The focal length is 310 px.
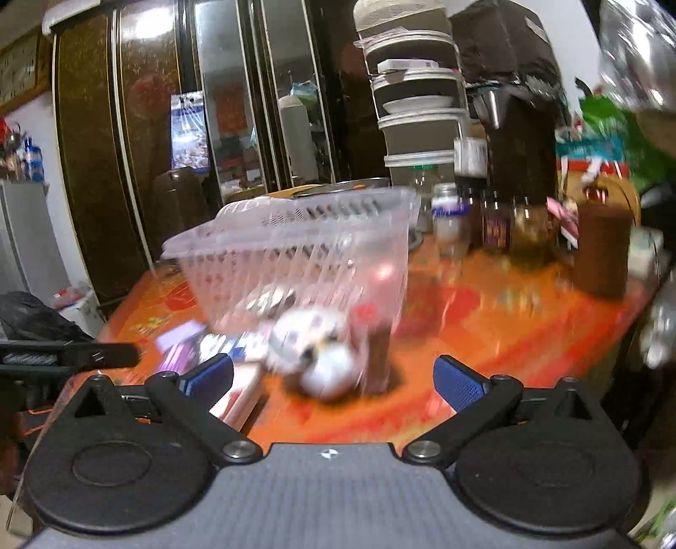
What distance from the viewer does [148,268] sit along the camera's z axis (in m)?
1.212

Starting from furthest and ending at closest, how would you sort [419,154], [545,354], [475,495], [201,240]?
[419,154], [201,240], [545,354], [475,495]

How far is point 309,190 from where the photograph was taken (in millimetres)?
1010

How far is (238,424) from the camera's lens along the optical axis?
216 mm

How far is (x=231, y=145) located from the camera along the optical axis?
3.981 ft

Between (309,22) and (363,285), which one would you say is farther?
(309,22)

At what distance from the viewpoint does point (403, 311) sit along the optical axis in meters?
0.367

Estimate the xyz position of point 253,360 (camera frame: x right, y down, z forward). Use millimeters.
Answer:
(-77, 73, 282)

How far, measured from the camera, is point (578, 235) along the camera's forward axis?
1.024ft

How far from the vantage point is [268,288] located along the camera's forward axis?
0.314 meters

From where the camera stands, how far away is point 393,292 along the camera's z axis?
11.80 inches

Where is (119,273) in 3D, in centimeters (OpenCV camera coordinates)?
(-96.0, -3.8, 116.3)

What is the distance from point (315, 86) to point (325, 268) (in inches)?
51.72

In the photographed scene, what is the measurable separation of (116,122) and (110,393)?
1.427 m

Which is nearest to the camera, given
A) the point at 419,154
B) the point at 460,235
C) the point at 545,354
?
the point at 545,354

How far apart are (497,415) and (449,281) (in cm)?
37.2

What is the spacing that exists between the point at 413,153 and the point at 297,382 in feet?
2.018

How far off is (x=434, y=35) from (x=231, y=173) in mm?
997

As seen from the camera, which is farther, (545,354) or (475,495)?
(545,354)

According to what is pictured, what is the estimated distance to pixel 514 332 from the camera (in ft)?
0.926

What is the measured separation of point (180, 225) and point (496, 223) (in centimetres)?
74.7

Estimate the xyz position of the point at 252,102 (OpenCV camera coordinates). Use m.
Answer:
(-0.363, -0.789, 1.188)

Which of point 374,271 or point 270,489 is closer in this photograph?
point 270,489
